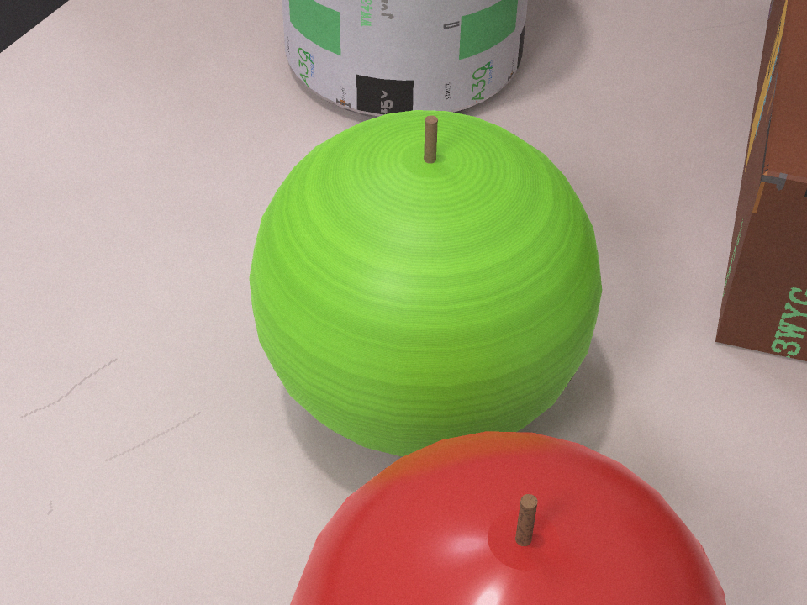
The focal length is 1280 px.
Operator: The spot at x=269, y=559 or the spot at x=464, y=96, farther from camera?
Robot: spot at x=464, y=96
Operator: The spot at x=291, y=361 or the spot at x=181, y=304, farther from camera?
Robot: spot at x=181, y=304
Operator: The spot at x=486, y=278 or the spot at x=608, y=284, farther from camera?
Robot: spot at x=608, y=284
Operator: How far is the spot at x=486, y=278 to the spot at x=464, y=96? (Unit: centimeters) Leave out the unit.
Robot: 13.8
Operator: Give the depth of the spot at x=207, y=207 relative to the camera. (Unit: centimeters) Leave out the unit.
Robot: 35.2
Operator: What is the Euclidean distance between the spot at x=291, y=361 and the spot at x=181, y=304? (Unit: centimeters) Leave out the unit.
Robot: 7.3
